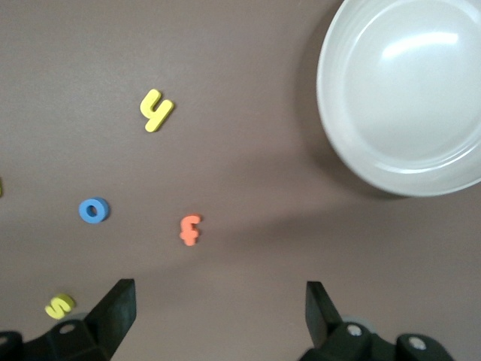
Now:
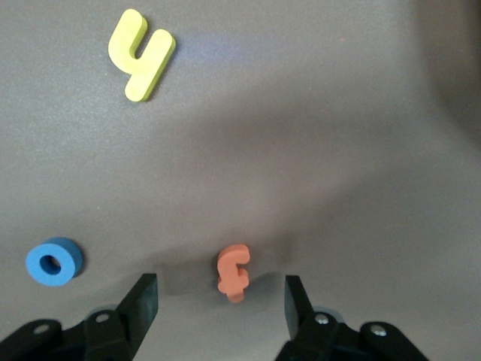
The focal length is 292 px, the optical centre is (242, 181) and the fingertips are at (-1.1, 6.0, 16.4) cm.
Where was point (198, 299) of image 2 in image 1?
[168, 241]
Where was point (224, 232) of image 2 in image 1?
[187, 205]
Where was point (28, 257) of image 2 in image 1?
[80, 205]
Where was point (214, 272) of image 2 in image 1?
[179, 226]
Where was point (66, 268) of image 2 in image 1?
[100, 214]
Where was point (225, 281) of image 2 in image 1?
[184, 232]
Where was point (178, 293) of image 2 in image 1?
[158, 236]
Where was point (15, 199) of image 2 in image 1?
[79, 173]
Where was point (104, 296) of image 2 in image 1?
[117, 234]
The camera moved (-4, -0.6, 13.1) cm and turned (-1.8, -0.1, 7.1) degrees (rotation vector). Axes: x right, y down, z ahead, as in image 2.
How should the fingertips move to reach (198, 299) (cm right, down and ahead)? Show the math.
Match in image 1: (168, 241)
Lens distortion: small
Corrected for the turn = (168, 241) rotated by (1.8, 0.1, -7.1) degrees = (176, 240)
Shift in y = 240 - 299 = -59 px
Pixels from centre = 240 - 181 = 59 px
Depth = (focal length · move down - pixels from centre · move ahead) / shift = (292 · (-0.6) - 59 · 13.1) / (-59) = (-175.2 - 772.9) / (-59) = -948.1 / (-59) = 16.1 cm
Right of the camera = (x - centre x) · depth / focal length = (198 - 242) · 16.1 / 292 = -2.4 cm
Down from the camera = (y - centre y) · depth / focal length = (299 - 181) · 16.1 / 292 = 6.5 cm
Offset = (right, down, depth) - fingertips = (-2.4, 6.5, 16.1) - (-1.1, 6.0, 16.4) = (-1.3, 0.5, -0.3) cm
Between the fingers? yes
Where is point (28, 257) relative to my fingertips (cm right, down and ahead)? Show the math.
Match in image 1: (80, 205)
Lens distortion: small
Corrected for the turn = (80, 205) rotated by (1.8, 0.1, -7.1) degrees = (85, 215)
Shift in x = 85 - 28 = 57 px
Pixels from centre = 85 - 242 = -157 px
Depth = (focal length · move right - pixels from centre · move ahead) / shift = (292 · (-4) - (-157) · 13.1) / 57 = (-1168 - (-2056.7)) / 57 = 888.7 / 57 = 15.6 cm
Right of the camera ≈ -11.6 cm
Down from the camera ≈ 4.1 cm
Offset = (right, down, depth) - fingertips = (-11.6, 4.1, 15.6) - (-1.1, 6.0, 16.4) = (-10.5, -1.9, -0.8) cm
Between the fingers? no
